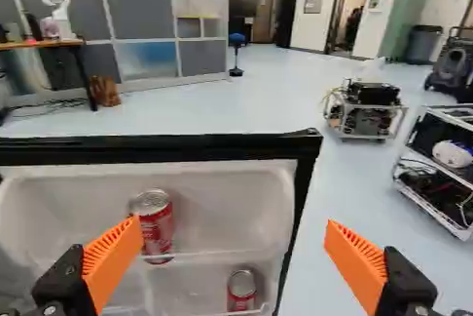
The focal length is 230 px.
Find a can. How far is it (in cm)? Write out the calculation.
Location: (152, 205)
Opposite edges: (146, 191), (164, 254)
Size in the image = sqrt((164 - 146)**2 + (254 - 191)**2) = 66 px
Actual size ~ 9.4 cm
Depth = focal length * actual size / size in the image = 230 * 9.4 / 66 = 32.8 cm
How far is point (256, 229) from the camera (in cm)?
39.2
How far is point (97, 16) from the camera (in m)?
2.758
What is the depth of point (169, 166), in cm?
31.8
